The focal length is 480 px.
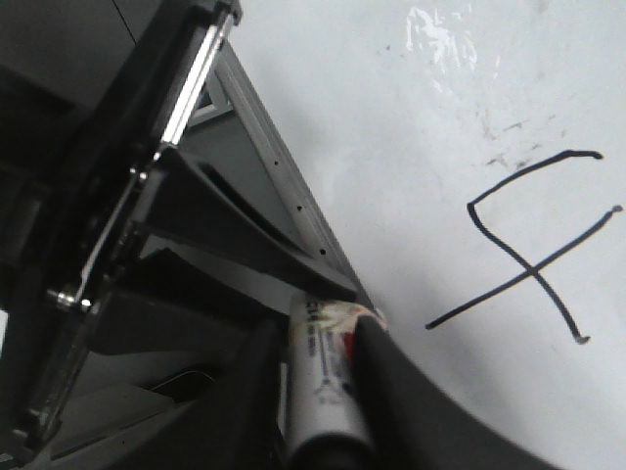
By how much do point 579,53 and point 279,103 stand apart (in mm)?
162

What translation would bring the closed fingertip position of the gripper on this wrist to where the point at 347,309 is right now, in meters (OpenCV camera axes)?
(0.008, -0.007, 0.022)

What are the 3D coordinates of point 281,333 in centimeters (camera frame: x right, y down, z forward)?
(-0.8, 2.3, 10.4)

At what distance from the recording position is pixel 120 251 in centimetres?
13.6

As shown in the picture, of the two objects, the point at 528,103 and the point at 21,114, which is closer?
the point at 21,114

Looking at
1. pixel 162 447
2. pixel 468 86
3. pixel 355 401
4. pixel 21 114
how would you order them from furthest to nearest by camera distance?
pixel 468 86, pixel 21 114, pixel 355 401, pixel 162 447

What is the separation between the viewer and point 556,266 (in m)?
0.192

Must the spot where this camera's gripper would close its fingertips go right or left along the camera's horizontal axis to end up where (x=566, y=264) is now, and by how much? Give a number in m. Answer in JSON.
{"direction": "right", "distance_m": 0.097}

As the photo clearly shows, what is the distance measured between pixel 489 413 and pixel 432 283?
61mm

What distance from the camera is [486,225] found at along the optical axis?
20.9 cm

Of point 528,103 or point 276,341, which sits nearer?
point 276,341

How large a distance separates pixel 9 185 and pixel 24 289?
2.8 centimetres

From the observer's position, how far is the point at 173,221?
0.131 m

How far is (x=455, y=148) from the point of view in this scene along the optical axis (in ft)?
0.712

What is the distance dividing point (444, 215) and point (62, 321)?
6.29 inches

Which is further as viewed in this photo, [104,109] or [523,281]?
[523,281]

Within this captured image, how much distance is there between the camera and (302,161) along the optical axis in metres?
0.278

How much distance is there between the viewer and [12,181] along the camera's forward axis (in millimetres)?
115

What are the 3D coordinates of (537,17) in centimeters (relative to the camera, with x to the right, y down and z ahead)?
(8.8, -8.3, 19.3)

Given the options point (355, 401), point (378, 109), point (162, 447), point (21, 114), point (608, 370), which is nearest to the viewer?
point (162, 447)

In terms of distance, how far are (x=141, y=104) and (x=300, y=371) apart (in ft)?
0.278

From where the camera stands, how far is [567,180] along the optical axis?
188 mm

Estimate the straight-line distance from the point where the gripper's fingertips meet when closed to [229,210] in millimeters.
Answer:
47

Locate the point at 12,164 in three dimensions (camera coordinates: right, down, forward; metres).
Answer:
(-0.073, -0.014, 0.116)

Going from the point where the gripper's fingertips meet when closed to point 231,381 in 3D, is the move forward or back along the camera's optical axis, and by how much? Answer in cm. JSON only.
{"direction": "back", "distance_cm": 3.3}

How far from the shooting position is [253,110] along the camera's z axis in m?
0.302
